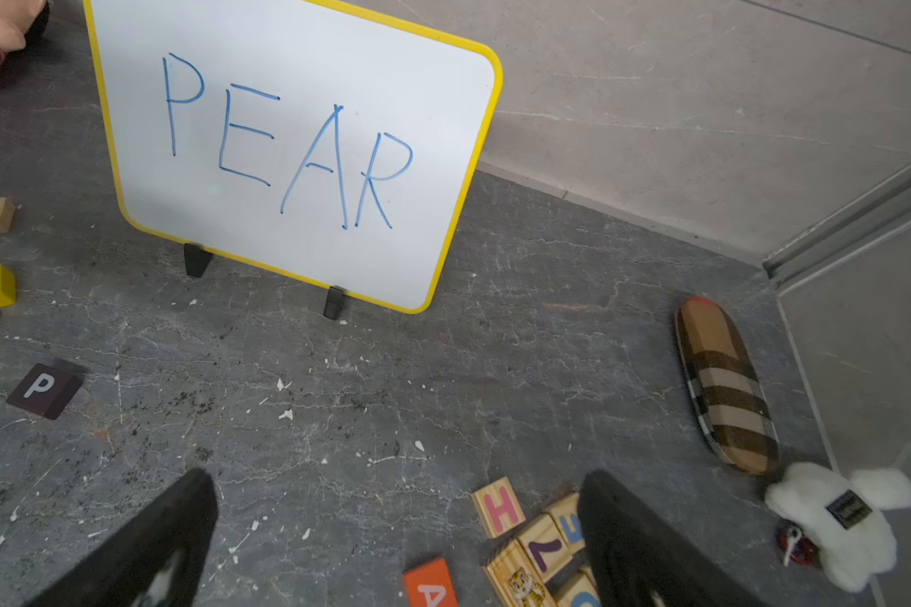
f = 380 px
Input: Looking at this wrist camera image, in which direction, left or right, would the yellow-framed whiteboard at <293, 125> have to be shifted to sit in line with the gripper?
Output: Right.
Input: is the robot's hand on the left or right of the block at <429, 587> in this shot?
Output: Left.
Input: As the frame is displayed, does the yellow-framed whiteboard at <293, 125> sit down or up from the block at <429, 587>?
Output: Up.
